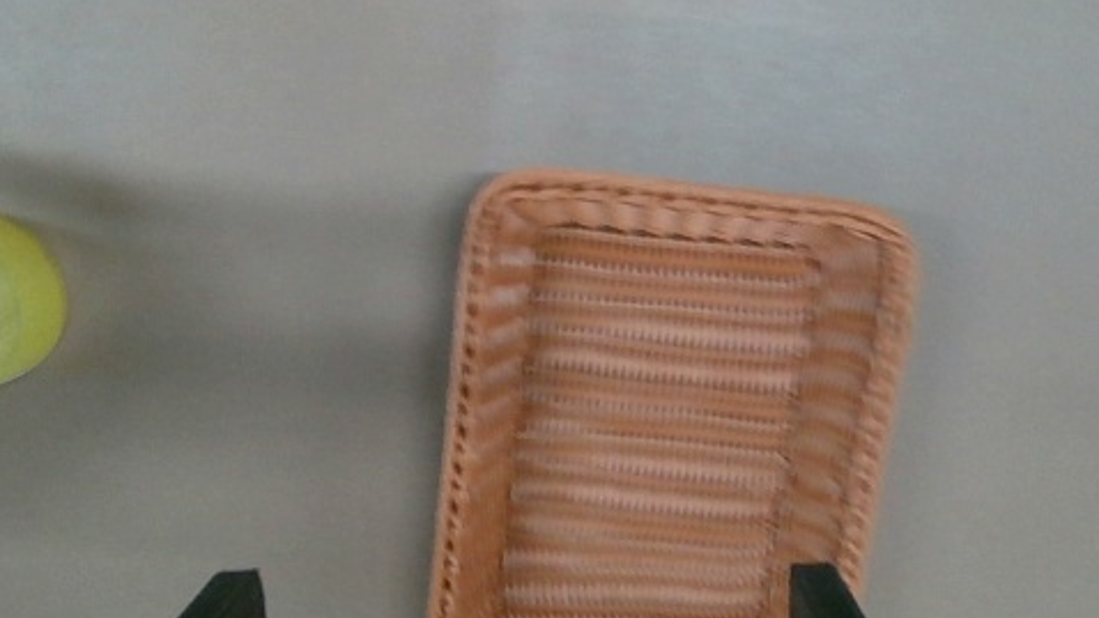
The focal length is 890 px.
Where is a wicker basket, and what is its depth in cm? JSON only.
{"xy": [681, 352], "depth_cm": 54.5}
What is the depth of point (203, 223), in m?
0.533
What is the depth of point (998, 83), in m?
0.524
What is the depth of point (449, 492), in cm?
50.0
